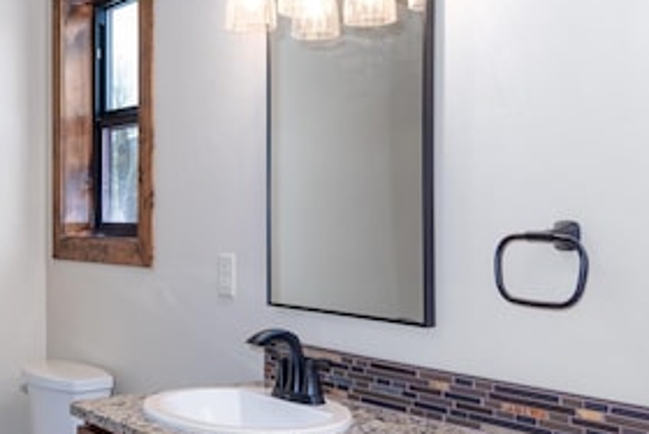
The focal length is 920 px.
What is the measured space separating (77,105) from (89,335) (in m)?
0.86

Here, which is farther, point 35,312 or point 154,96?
point 35,312

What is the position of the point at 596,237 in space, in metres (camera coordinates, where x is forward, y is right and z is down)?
(1.63, 0.45, 0.04)

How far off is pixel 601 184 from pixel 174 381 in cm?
150

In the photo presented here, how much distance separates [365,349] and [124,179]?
4.71 feet

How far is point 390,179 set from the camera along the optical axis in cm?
201

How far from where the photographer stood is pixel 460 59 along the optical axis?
1873 mm

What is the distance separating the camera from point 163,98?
2751 mm

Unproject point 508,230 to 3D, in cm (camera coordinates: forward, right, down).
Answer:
(178, 34, 3)

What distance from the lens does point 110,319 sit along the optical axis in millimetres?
3017

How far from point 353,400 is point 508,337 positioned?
44cm

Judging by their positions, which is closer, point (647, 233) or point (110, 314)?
point (647, 233)

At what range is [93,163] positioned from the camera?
3334mm

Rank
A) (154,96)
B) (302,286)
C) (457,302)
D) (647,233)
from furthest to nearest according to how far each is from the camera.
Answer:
(154,96) → (302,286) → (457,302) → (647,233)

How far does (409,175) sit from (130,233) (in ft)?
4.74

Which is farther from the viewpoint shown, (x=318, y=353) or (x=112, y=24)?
(x=112, y=24)

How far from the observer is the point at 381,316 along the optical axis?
2.02 metres

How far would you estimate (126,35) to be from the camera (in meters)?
3.22

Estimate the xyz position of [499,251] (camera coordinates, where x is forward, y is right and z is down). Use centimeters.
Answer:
(177, 32, 7)

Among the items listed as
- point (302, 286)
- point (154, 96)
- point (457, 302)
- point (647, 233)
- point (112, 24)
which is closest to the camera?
point (647, 233)

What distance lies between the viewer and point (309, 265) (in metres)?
2.21

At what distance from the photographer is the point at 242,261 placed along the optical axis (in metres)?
2.44

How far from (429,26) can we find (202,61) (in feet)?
2.83
